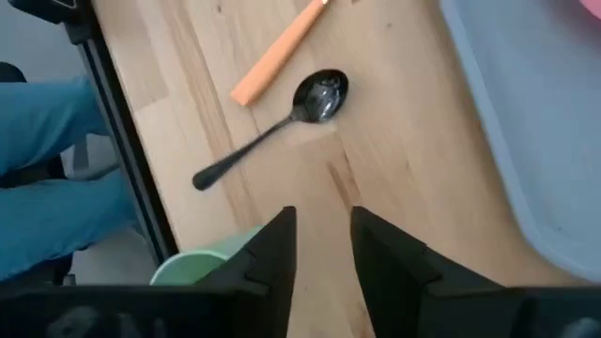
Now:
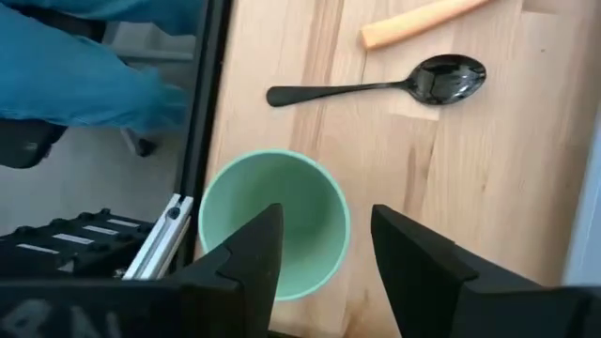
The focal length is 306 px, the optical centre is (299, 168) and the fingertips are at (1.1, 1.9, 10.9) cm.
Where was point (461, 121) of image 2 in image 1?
[355, 119]
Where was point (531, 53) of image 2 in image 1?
[380, 31]
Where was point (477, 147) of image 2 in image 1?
[382, 134]
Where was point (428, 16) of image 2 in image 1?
[281, 50]
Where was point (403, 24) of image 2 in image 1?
[264, 69]
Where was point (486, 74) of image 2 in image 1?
[347, 76]
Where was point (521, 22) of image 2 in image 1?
[358, 11]
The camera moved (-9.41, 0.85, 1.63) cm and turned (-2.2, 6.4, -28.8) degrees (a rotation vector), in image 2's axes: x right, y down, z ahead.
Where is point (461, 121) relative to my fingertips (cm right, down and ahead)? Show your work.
Same point in image 1: (355, 119)
Lens distortion: small
Without the rotation = (355, 119) rotated by (2.2, -6.4, 28.8) degrees = (341, 133)
Disparity in x = 341 - 461 = -120 px
Pixels from centre = 341 - 299 = 42 px
Depth = (focal length * move right - pixels from centre * move ahead) / disparity = (306 * (-9.41) - 42 * 1.63) / (-120) = (-2879.46 - 68.46) / (-120) = -2947.92 / (-120) = 24.6 cm
Right of the camera ~ 13.2 cm
Down from the camera ~ -3.8 cm
From the fingertips = (right, down, depth) - fingertips = (13.2, -3.8, 24.6) - (1.1, 1.9, 10.9) = (12.1, -5.7, 13.7) cm
Between the fingers? no
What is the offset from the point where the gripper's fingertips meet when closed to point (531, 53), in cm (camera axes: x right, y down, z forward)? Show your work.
Same point in image 1: (380, 31)
Lens distortion: small
Without the rotation = (380, 31) rotated by (2.2, -6.4, 28.8) degrees = (404, 69)
Disparity in x = 404 - 531 = -127 px
Pixels from centre = 404 - 299 = 105 px
Depth = (focal length * move right - pixels from centre * move ahead) / disparity = (306 * (-9.41) - 105 * 1.63) / (-127) = (-2879.46 - 171.15) / (-127) = -3050.61 / (-127) = 24.0 cm
Right of the camera ~ 18.5 cm
Down from the camera ~ -9.2 cm
From the fingertips = (right, down, depth) - fingertips = (18.5, -9.2, 24.0) - (1.1, 1.9, 10.9) = (17.4, -11.1, 13.1) cm
Between the fingers? no
